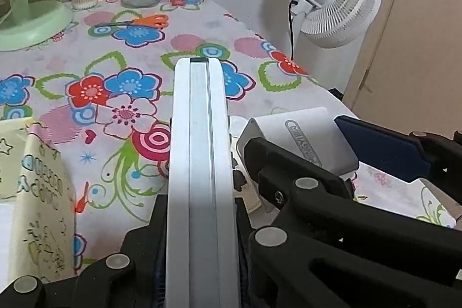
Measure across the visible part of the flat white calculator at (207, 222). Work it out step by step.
True size ≈ 2.0 cm
Edges: (167, 224), (236, 222)
Size in pixels = sqrt((236 - 167)^2 + (224 - 222)^2) = 69 px
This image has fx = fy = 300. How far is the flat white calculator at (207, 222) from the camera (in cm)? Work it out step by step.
Depth = focal length * true size / size in pixels = 300 * 2.0 / 69 = 8.7 cm
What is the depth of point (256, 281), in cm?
6.2
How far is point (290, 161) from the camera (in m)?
0.099
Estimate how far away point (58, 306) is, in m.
0.062
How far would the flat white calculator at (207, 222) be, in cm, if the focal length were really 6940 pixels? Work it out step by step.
Depth = focal length * true size / size in pixels = 6940 * 2.0 / 69 = 201.2 cm
